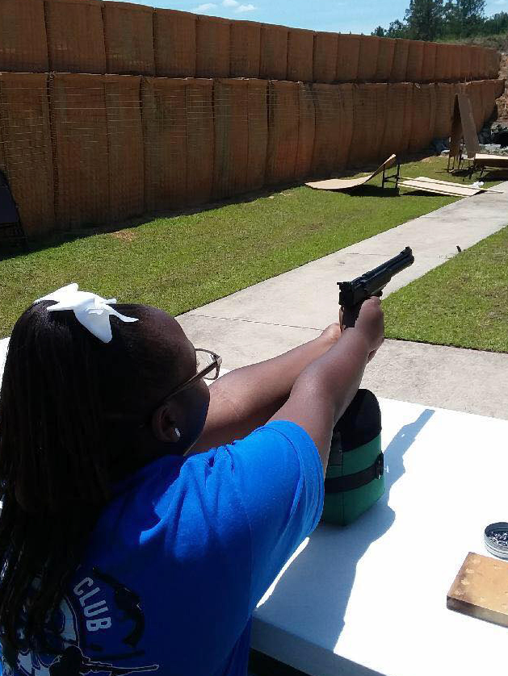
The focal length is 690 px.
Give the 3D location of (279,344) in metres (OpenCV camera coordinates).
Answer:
(0.19, 0.05, 5.17)

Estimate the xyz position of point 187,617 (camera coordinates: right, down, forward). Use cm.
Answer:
(-10, 41, 101)

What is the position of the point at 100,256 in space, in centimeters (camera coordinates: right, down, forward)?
(-175, -93, 787)

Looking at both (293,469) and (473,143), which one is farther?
(473,143)

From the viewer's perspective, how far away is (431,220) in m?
10.3

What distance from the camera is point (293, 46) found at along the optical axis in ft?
43.3

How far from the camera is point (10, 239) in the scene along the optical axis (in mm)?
8209

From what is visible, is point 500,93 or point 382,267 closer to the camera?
point 382,267

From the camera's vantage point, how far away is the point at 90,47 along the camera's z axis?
29.8 feet

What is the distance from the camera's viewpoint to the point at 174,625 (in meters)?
1.01

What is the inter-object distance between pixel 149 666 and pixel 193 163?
34.7ft

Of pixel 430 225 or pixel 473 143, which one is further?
pixel 473 143

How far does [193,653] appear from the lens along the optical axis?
3.40ft

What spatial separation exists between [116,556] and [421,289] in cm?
575

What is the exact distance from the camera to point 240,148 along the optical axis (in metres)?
11.9

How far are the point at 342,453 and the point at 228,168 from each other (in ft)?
35.1

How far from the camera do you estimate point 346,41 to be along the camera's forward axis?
48.9 ft

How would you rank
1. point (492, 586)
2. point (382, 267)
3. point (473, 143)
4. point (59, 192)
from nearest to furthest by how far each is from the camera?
point (492, 586), point (382, 267), point (59, 192), point (473, 143)

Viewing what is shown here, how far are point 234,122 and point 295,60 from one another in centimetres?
265

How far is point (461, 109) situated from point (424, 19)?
239ft

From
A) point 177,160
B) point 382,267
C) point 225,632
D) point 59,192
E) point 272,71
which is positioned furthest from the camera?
point 272,71

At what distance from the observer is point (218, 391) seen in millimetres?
1821

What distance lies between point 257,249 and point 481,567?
7.04m
